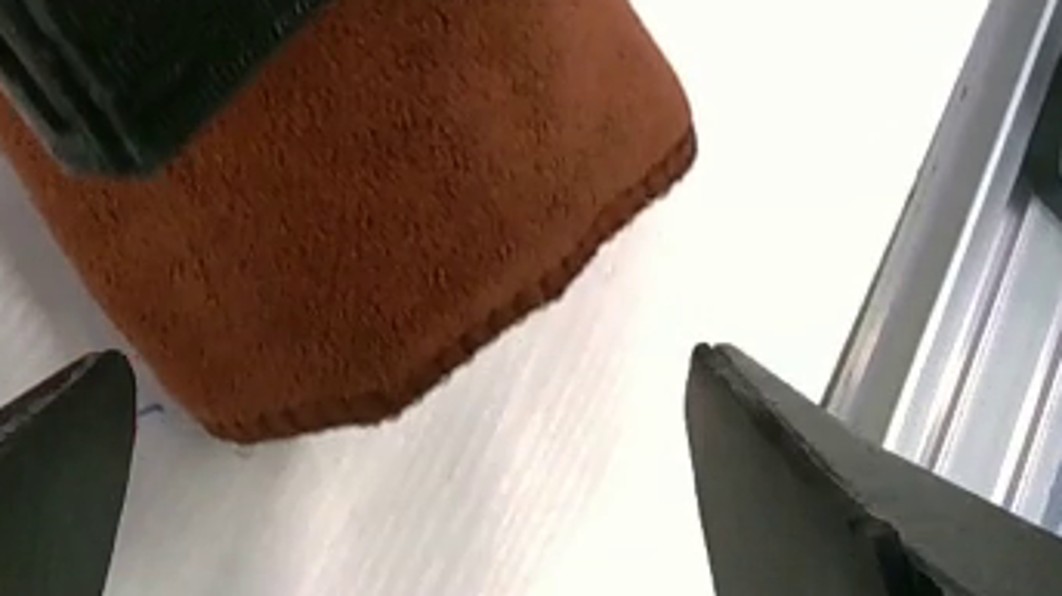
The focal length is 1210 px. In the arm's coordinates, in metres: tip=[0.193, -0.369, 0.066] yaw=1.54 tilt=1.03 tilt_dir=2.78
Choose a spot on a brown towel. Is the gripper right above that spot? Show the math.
Brown towel: pixel (464, 128)
Where the gripper would land: (384, 362)
Error right in the picture ≈ 0.009 m
Error up in the picture ≈ 0.030 m
Picture right, in the arm's axes = (cos(yaw), sin(yaw)) = (cos(1.54), sin(1.54)) = (0.031, 1.000)
Picture up, in the arm's axes = (-sin(yaw), cos(yaw)) = (-1.000, 0.031)
Move = error right · picture right + error up · picture up = 0.009 · (0.031, 1.000) + 0.030 · (-1.000, 0.031) = (-0.030, 0.010) m
Target = tip + move = (0.193, -0.369) + (-0.030, 0.010) = (0.163, -0.359) m
Length of the move = √((-0.030)² + 0.010²) = 0.032 m
Lined up (within 0.02 m)? 0.032 ≥ 0.02, so no
